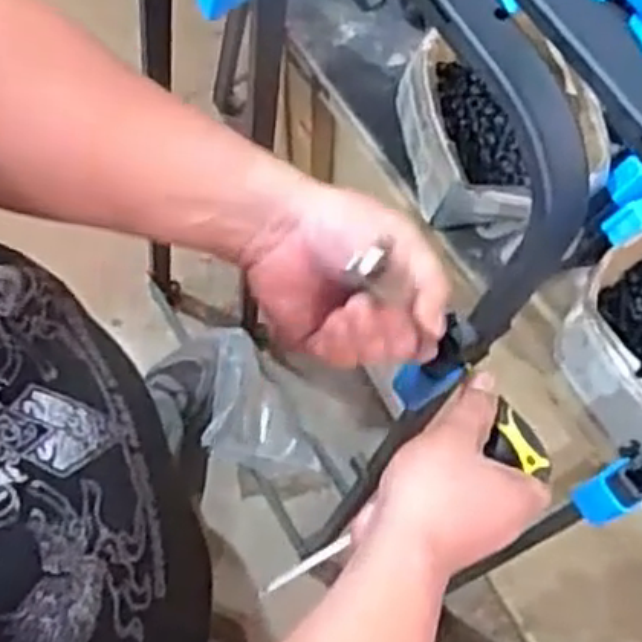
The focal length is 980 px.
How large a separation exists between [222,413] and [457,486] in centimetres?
86.9

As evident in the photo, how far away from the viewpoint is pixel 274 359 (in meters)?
1.550

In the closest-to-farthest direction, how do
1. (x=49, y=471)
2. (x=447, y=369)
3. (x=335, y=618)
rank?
1. (x=49, y=471)
2. (x=335, y=618)
3. (x=447, y=369)

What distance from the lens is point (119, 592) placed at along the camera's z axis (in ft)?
1.338

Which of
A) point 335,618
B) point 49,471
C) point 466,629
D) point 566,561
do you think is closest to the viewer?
point 49,471

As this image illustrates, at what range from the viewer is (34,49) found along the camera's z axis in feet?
1.563

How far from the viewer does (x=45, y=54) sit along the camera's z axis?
1.575 feet

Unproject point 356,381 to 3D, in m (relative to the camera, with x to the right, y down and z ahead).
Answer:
(0.055, 0.092, 1.524)

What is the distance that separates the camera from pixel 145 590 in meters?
0.426

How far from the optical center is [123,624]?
1.336 ft

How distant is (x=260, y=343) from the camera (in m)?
1.532

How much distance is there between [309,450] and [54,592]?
43.51 inches

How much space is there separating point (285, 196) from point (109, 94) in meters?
0.108

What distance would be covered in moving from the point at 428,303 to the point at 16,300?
0.231 m

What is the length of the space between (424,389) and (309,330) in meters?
0.129

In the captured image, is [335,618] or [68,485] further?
[335,618]

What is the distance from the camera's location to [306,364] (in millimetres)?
1552

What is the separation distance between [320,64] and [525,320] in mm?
288

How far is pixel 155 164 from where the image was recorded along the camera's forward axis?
52.2 centimetres

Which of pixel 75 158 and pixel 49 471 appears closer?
pixel 49 471

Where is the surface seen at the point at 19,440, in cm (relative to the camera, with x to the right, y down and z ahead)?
(-11.9, 4.7, 39.1)

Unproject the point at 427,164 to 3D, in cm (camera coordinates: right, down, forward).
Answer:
(8.3, -12.3, 76.6)

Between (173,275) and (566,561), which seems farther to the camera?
(173,275)
